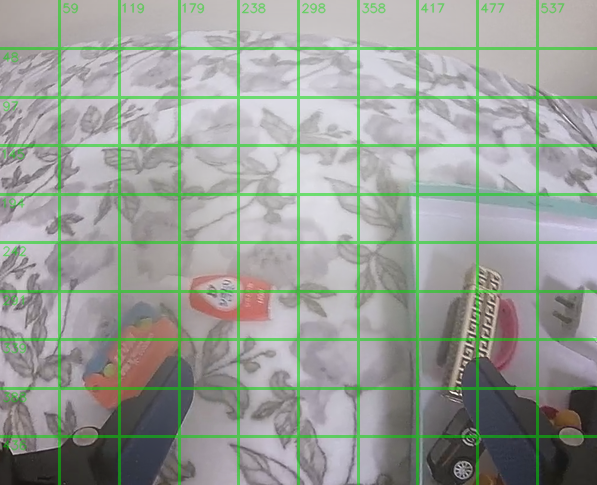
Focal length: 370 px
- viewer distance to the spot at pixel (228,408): 19.8 centimeters
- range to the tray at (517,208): 24.5 centimeters
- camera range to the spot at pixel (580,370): 19.3 centimeters
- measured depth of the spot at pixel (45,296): 23.4 centimeters
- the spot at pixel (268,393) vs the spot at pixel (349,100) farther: The spot at pixel (349,100)
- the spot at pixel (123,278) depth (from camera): 24.1 centimeters
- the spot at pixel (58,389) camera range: 20.0 centimeters
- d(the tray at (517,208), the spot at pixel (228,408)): 24.8 centimeters
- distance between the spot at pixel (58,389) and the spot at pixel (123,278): 9.5 centimeters
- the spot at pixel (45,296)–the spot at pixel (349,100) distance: 30.8 centimeters
